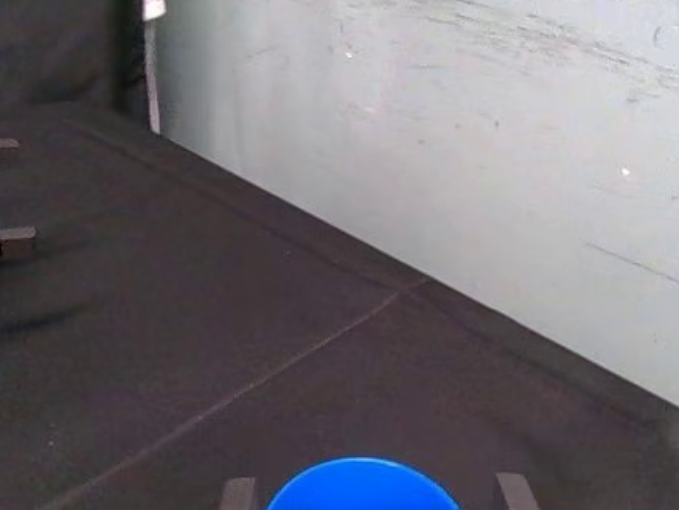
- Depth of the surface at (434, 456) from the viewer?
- 34.0 cm
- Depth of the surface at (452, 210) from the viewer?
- 80.9 cm
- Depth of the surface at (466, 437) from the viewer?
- 35.4 cm
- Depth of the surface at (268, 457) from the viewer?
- 33.1 cm
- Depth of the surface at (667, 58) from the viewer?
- 57.9 cm
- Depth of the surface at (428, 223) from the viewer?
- 84.7 cm
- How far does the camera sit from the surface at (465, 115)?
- 75.4 cm
